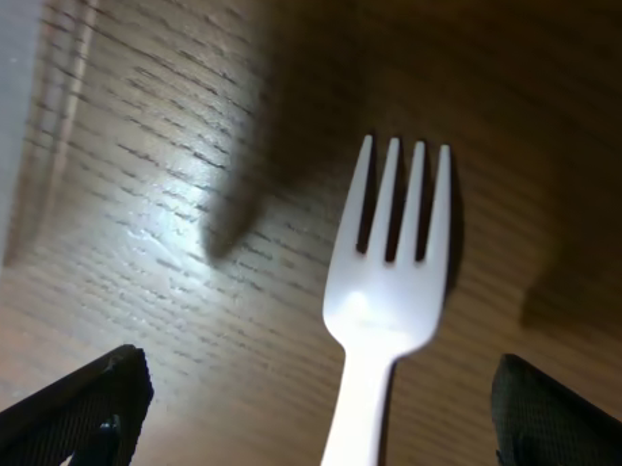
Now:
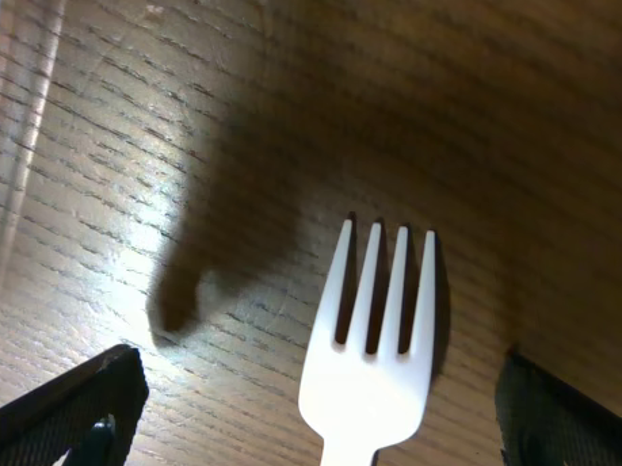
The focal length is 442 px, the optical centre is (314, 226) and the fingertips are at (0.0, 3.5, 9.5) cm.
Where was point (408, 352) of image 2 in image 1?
[424, 259]
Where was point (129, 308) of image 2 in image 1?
[163, 229]
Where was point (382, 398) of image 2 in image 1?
[399, 310]
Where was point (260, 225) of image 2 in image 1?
[287, 144]
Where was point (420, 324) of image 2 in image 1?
[435, 235]
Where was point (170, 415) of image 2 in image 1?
[203, 334]
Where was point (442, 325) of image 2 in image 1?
[456, 238]
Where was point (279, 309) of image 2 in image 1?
[304, 227]
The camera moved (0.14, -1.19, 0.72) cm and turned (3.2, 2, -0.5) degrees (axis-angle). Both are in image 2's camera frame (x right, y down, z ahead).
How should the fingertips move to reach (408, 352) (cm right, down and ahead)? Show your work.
In image 1: (424, 259)
Lens distortion: small
With the camera's turn undone = (424, 259) rotated by (-3.2, -2, 0.5) degrees = (408, 284)
Parallax in y = 284 - 352 = -68 px
Pixels from centre = 284 - 226 = 58 px
Depth = (focal length * move down - pixels from centre * move ahead) / parallax = (442 * (-1.19) - 58 * 0.72) / (-68) = (-525.98 - 41.76) / (-68) = -567.74 / (-68) = 8.3 cm
Right of the camera = (x - centre x) * depth / focal length = (408 - 314) * 8.3 / 442 = 1.8 cm
Down from the camera = (y - centre y) * depth / focal length = (352 - 226) * 8.3 / 442 = 2.4 cm
From the fingertips = (right, down, depth) - fingertips = (1.8, 2.4, 8.3) - (0.0, 3.5, 9.5) = (1.8, -1.1, -1.2) cm
Between the fingers? maybe
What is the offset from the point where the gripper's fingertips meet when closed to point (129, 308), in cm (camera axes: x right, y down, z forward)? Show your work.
In image 1: (163, 229)
Lens distortion: small
With the camera's turn undone = (163, 229) rotated by (-3.2, -2, 0.5) degrees = (145, 253)
Parallax in y = 253 - 308 = -55 px
Pixels from centre = 253 - 226 = 27 px
Depth = (focal length * move down - pixels from centre * move ahead) / parallax = (442 * (-1.19) - 27 * 0.72) / (-55) = (-525.98 - 19.44) / (-55) = -545.42 / (-55) = 9.9 cm
Right of the camera = (x - centre x) * depth / focal length = (129 - 314) * 9.9 / 442 = -4.1 cm
Down from the camera = (y - centre y) * depth / focal length = (308 - 226) * 9.9 / 442 = 1.8 cm
From the fingertips = (right, down, depth) - fingertips = (-4.1, 1.8, 9.9) - (0.0, 3.5, 9.5) = (-4.1, -1.7, 0.4) cm
Between the fingers? maybe
